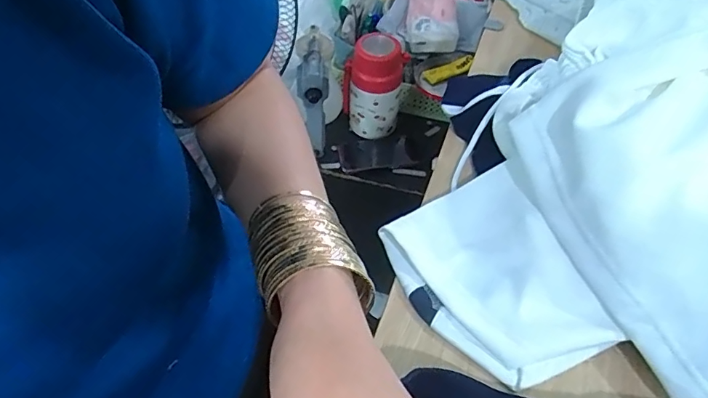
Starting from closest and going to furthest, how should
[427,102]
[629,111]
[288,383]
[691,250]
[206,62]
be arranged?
[288,383]
[206,62]
[691,250]
[629,111]
[427,102]

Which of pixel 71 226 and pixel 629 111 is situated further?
pixel 629 111

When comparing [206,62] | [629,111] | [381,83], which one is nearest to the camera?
[206,62]

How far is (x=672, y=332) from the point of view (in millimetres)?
336

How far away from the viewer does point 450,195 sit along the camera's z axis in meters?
0.44

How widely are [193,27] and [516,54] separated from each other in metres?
0.47

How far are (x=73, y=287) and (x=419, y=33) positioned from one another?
90.2 centimetres

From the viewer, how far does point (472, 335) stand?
0.37 meters

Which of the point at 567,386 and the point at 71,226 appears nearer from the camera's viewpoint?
the point at 71,226

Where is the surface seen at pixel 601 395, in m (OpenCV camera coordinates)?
(0.180, 0.143, 0.350)

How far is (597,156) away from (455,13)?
79.1 cm

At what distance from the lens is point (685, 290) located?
0.33m

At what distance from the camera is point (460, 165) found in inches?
19.37

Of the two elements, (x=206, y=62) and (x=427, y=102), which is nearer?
(x=206, y=62)

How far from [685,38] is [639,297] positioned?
201 millimetres

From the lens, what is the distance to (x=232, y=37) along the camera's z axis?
0.28 metres

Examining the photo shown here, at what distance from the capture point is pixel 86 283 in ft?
0.63

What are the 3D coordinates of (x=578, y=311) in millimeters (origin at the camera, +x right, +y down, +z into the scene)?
(170, 85, 365)

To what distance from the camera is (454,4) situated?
40.41 inches

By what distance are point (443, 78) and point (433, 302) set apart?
0.65 metres

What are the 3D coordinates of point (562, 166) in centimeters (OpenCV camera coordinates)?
(16.0, -2.5, 37.0)

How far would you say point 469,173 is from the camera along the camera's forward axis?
0.48 m

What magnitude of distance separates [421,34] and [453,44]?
0.230 ft
